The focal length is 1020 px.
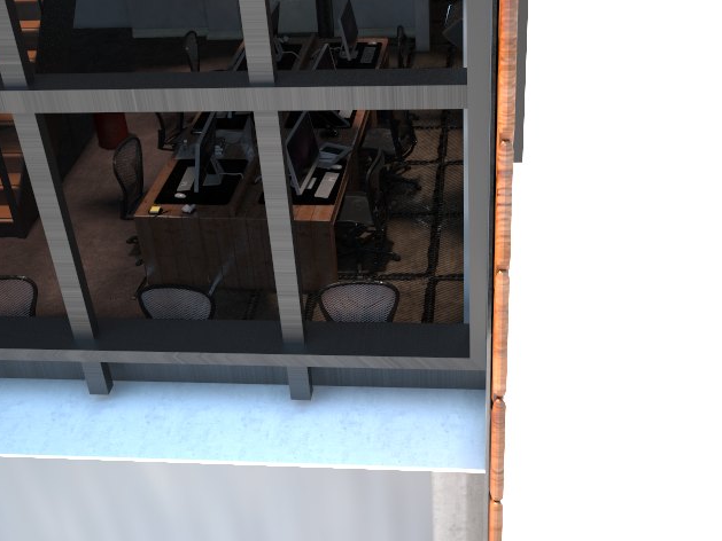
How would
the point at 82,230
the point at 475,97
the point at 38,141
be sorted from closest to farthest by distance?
the point at 475,97 < the point at 38,141 < the point at 82,230

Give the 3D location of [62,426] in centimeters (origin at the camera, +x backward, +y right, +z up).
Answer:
(-302, -89, -47)

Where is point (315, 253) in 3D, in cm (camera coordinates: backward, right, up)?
(-882, -40, 14)

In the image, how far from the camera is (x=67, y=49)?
36.5ft

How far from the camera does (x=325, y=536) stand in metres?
3.85

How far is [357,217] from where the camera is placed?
9.17 meters

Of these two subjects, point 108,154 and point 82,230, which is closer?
point 82,230

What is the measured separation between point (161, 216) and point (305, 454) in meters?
6.26

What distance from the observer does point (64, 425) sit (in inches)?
119

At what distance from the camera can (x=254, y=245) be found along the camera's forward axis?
8863mm

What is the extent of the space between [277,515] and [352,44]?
8.37 meters

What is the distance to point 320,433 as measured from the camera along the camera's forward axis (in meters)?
2.93

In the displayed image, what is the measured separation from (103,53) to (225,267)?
6.35 metres

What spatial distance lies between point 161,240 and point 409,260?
225 cm

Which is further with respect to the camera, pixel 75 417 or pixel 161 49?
pixel 161 49

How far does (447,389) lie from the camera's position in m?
3.06

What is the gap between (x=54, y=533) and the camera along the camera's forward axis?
401 cm

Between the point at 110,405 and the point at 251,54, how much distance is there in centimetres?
125

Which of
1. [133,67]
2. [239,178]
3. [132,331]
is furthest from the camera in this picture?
[133,67]

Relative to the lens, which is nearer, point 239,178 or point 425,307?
point 425,307

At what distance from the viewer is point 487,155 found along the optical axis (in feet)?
7.99

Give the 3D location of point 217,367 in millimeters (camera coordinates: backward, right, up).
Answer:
(-3107, -439, -297)

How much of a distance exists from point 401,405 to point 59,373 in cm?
109
